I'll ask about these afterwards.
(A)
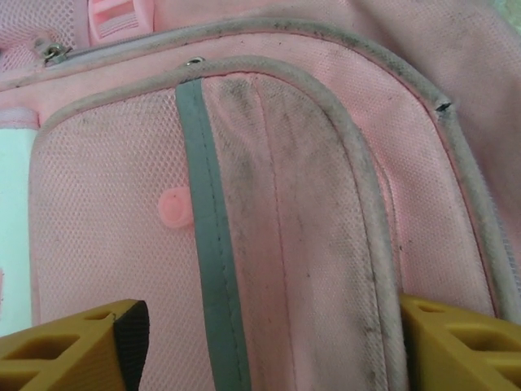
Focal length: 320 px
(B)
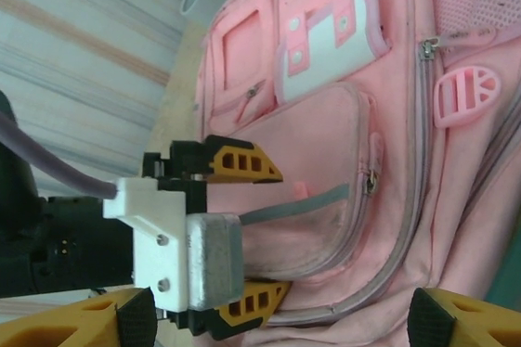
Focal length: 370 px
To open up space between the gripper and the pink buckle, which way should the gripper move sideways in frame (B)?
left

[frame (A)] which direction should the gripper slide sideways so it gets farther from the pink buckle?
right

